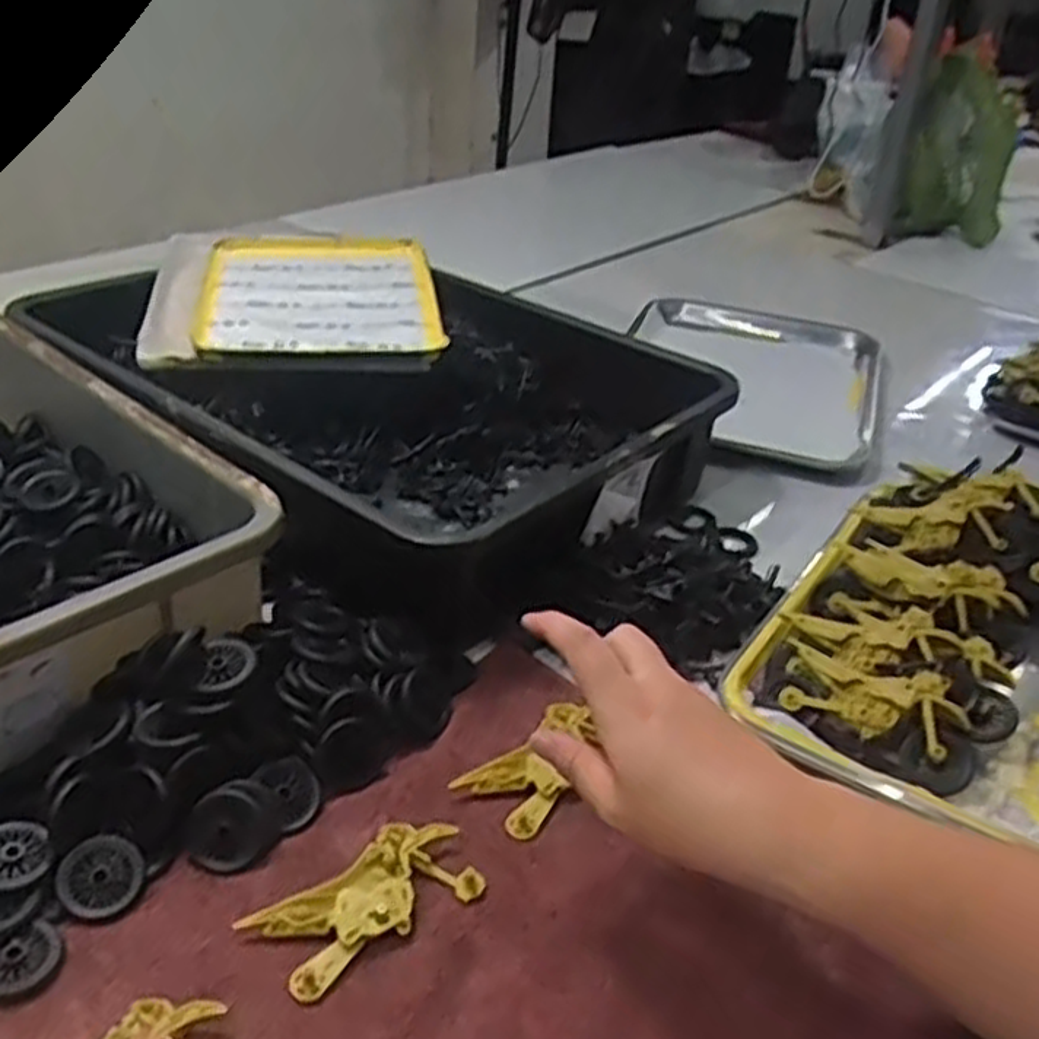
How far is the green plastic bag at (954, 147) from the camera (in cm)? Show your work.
Edge pixels: (968, 49), (931, 235)
True span ≈ 28.5 cm
Apparent span = sqrt((968 - 931)^2 + (235 - 49)^2) = 190 px
Focal length ≈ 990 px
Distance = focal length * true span / apparent span = 990 * 28.5 / 190 = 148.5 cm
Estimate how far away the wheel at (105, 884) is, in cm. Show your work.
Edge pixels: (53, 878), (146, 878)
True span ≈ 4.2 cm
Apparent span = 146 - 53 = 93 px
Distance = focal length * true span / apparent span = 990 * 4.2 / 93 = 44.7 cm
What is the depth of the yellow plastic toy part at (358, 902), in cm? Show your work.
Edge pixels: (286, 988), (475, 868)
True span ≈ 10.4 cm
Apparent span = sqrt((475 - 286)^2 + (988 - 868)^2) = 224 px
Distance = focal length * true span / apparent span = 990 * 10.4 / 224 = 46.0 cm
